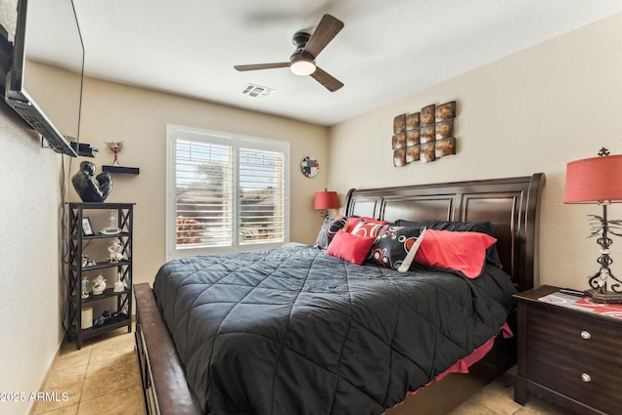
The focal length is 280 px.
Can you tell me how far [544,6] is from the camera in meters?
1.90

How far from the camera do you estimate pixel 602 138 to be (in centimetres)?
200

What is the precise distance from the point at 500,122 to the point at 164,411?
10.1 ft

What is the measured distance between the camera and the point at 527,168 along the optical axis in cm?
238

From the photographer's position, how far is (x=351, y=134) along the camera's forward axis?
4274 mm

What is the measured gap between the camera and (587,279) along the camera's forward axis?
2.05 m

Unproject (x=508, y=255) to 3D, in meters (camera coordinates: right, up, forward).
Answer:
(1.62, -0.39, 2.33)

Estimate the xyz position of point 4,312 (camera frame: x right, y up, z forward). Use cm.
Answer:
(-140, -48, 130)

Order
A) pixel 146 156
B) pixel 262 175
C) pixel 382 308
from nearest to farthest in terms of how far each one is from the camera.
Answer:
pixel 382 308 < pixel 146 156 < pixel 262 175

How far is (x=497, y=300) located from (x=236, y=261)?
6.41 ft

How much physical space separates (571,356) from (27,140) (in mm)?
3432

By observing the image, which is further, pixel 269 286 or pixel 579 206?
pixel 579 206

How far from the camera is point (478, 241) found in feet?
7.02

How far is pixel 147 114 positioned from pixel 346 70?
7.54ft

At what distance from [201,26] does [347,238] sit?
2052 millimetres

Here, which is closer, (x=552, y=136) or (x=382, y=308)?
(x=382, y=308)

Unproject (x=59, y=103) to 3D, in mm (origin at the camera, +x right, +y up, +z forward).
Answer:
(-1525, 628, 1718)

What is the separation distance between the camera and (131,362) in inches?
89.4

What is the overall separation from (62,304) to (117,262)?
0.55m

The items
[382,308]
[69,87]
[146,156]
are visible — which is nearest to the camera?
[382,308]

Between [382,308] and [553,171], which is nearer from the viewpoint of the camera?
[382,308]

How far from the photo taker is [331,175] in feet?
15.3

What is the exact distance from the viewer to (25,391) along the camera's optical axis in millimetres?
1579
